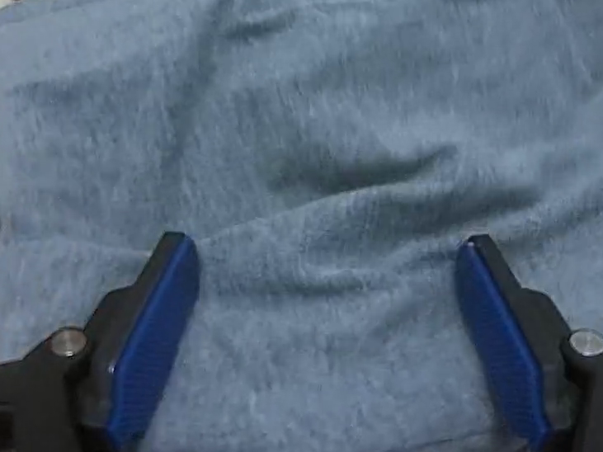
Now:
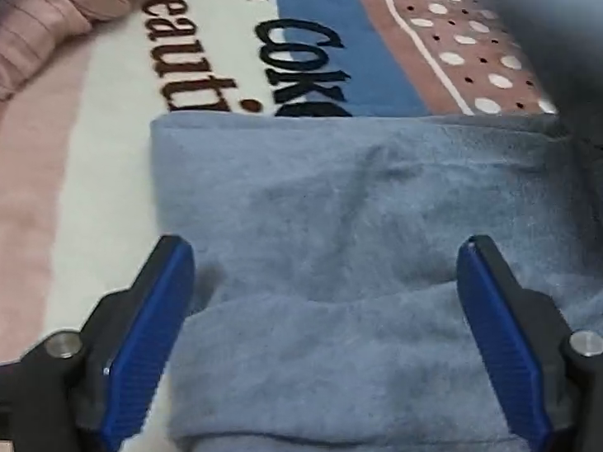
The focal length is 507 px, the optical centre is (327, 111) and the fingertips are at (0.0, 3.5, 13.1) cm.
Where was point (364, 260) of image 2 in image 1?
[212, 165]
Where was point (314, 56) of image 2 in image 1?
out of view
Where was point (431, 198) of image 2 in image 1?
[307, 55]
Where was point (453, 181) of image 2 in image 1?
[344, 24]
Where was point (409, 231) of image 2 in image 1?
[272, 111]
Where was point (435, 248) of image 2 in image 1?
[312, 135]
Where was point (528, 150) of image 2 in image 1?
out of view
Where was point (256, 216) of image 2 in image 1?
[46, 131]
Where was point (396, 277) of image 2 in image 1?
[261, 183]
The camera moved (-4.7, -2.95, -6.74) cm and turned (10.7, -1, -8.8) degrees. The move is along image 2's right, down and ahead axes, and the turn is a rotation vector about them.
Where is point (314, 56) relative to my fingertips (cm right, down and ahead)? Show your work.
Same point in image 1: out of view, so can't triangulate
Estimated depth ≈ 35.3 cm
Right of the camera = (x - centre x) × depth / focal length = (314 - 327) × 35.3 / 507 = -0.9 cm
Down from the camera = (y - centre y) × depth / focal length = (56 - 111) × 35.3 / 507 = -3.8 cm
From the fingertips = (right, down, depth) - fingertips = (-0.9, -3.8, 35.3) - (0.0, 3.5, 13.1) = (-0.9, -7.3, 22.2) cm
Would closing now pinch that exact spot? no
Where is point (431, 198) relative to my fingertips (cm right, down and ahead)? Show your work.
Same point in image 1: (307, 55)
Lens distortion: small
Corrected for the turn = (307, 55) rotated by (-10.7, 1, 8.8) degrees = (317, 148)
Parallax in x = 317 - 431 = -114 px
Pixels from centre = 317 - 327 = -10 px
Depth = (focal length × move right - pixels from centre × move ahead) / parallax = (507 × (-4.7) - (-10) × (-6.74)) / (-114) = (-2382.9 - 67.4) / (-114) = -2450.3 / (-114) = 21.5 cm
Right of the camera = (x - centre x) × depth / focal length = (431 - 327) × 21.5 / 507 = 4.4 cm
Down from the camera = (y - centre y) × depth / focal length = (198 - 111) × 21.5 / 507 = 3.7 cm
From the fingertips = (right, down, depth) - fingertips = (4.4, 3.7, 21.5) - (0.0, 3.5, 13.1) = (4.4, 0.2, 8.4) cm
Would closing now pinch that exact spot? no
